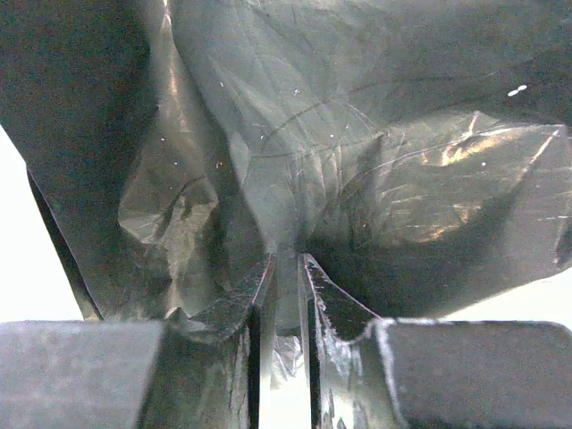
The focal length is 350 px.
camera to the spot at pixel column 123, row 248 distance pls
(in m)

0.173

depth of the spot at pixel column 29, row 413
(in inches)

1.1

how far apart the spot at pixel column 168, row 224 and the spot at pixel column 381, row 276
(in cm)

10.1

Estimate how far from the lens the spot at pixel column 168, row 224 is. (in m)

0.169

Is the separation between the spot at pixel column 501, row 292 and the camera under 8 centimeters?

no

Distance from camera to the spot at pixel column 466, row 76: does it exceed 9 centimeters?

yes

